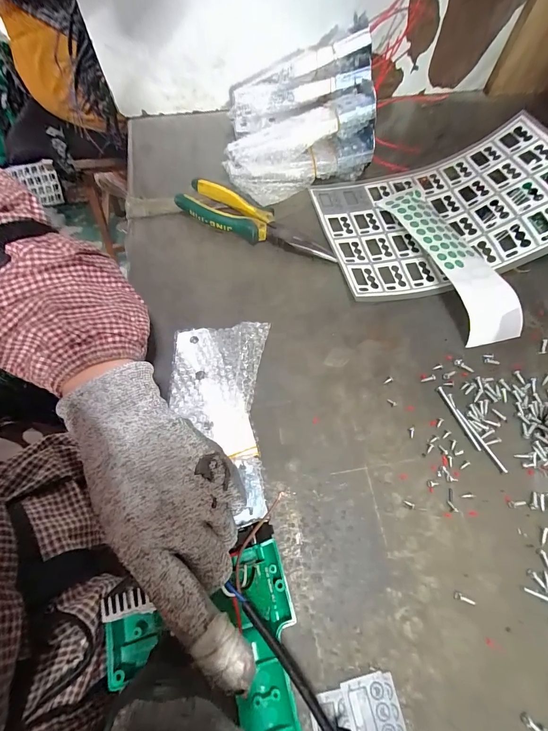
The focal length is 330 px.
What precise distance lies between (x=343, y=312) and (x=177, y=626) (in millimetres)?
279

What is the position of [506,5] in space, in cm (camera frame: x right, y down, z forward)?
(29.7, -45.9, 42.1)

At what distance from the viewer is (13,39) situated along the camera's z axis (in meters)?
0.76

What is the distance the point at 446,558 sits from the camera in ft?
0.82

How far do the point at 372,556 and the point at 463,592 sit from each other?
0.222ft

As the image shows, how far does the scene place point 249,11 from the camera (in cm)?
37.1

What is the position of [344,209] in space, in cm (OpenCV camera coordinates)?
(8.4, -18.7, 39.7)

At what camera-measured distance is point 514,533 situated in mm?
259

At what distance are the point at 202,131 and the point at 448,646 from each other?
2.069ft

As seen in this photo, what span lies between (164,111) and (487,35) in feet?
1.48

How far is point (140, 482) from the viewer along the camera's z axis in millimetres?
181

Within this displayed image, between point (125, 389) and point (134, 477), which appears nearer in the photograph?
point (134, 477)

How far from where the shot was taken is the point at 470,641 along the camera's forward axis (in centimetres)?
23.0

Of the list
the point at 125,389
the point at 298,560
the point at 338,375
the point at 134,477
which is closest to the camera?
the point at 134,477

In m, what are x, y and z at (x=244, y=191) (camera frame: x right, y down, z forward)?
(-0.035, -0.210, 0.397)

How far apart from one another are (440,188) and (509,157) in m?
0.07

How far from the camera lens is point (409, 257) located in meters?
0.36

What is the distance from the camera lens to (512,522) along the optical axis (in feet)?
0.86

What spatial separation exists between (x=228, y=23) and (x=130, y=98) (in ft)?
0.54

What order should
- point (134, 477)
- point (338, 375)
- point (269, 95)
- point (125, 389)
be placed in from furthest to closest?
point (269, 95) → point (338, 375) → point (125, 389) → point (134, 477)

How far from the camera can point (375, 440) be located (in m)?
0.29

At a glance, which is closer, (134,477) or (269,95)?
(134,477)

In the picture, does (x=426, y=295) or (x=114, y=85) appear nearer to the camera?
(x=426, y=295)
